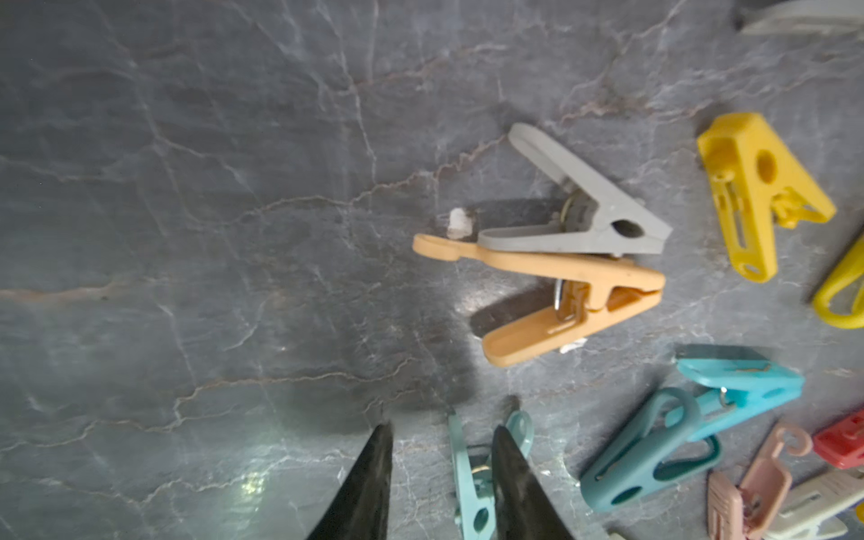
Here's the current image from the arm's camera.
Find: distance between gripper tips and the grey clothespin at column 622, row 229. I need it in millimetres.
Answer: I estimate 81 millimetres.
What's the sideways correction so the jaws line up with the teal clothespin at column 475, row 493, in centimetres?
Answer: Around 1.3 centimetres to the right.
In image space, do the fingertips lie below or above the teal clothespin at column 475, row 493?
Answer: The fingertips appear above the teal clothespin at column 475, row 493 in the photo.
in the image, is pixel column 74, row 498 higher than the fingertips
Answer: No.
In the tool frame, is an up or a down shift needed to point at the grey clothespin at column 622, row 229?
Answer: It's up in the gripper's frame.
